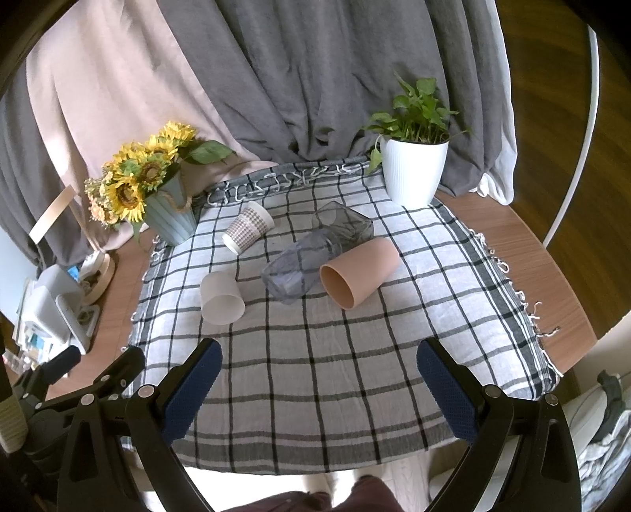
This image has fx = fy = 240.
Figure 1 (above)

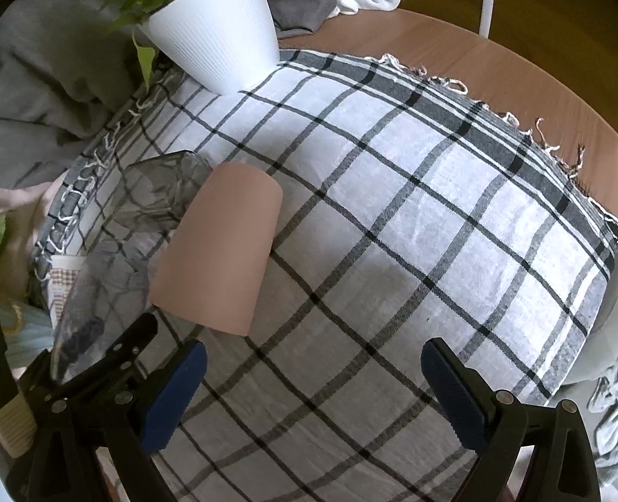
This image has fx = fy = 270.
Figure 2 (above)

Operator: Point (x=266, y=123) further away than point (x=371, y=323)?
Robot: yes
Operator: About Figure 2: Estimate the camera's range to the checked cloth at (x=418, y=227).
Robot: 7.2in
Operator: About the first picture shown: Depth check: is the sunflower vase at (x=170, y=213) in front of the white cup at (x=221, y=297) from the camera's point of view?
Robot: no
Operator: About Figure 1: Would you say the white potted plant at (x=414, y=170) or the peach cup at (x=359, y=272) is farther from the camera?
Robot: the white potted plant
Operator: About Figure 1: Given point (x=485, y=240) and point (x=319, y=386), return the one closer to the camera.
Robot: point (x=319, y=386)
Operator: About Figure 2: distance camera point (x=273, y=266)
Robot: 8.0in
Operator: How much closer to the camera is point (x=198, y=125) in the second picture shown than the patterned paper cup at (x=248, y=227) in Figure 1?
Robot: 6.2in
